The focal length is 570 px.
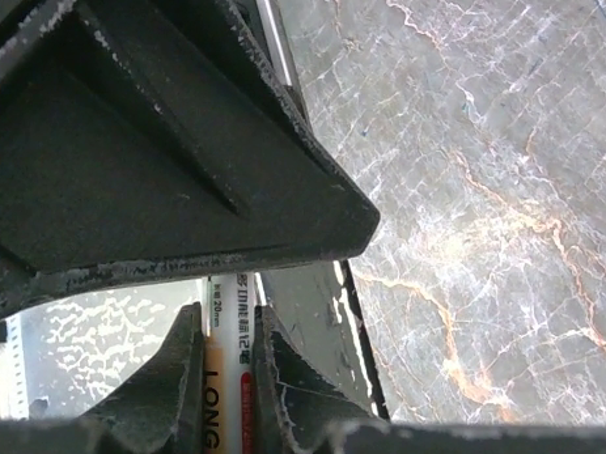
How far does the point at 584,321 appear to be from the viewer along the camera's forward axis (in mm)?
253

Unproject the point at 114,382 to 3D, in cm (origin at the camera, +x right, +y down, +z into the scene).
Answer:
(-16.9, 14.0, 48.6)

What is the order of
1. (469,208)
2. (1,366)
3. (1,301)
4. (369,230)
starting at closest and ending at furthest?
(1,301), (369,230), (469,208), (1,366)

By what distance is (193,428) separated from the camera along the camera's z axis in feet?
0.24

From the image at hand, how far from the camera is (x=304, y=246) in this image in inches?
4.46

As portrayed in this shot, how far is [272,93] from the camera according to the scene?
0.11 m

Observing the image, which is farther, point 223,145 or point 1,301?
point 223,145

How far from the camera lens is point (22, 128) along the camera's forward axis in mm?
82

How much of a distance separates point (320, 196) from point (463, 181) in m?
0.19

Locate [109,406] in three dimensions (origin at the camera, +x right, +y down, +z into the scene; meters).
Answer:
(-0.028, 0.026, 0.078)

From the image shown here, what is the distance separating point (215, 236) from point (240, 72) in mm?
31

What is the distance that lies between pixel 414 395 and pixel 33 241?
10.07 inches

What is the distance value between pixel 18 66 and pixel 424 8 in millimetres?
280

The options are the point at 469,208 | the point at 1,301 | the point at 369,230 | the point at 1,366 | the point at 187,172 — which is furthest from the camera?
the point at 1,366

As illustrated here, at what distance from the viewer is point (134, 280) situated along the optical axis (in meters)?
0.09

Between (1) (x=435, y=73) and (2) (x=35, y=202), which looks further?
(1) (x=435, y=73)

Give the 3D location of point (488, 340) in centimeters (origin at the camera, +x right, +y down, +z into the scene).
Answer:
(8.7, 5.5, 27.8)

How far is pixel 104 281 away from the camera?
85 millimetres

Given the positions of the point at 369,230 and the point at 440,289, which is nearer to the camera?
the point at 369,230

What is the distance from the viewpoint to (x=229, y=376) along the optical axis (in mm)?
107

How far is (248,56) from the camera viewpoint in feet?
0.34

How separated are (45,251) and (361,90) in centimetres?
28.2

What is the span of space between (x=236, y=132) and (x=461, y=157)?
0.694 feet
